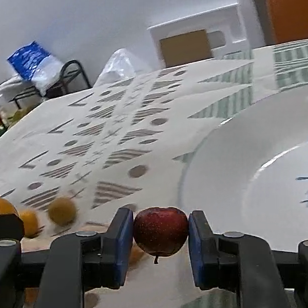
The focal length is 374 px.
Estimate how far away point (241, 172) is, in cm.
27.4
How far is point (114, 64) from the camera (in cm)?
175.4
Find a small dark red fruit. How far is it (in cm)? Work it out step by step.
Location: (160, 230)
Opposite edges: (160, 207), (160, 256)
Size in the image = 256 - 207 = 49 px
Real size ≈ 1.7 cm
Distance from the camera = focal length × real size / size in the image = 374 × 1.7 / 49 = 13.0 cm
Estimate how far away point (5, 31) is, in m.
2.06
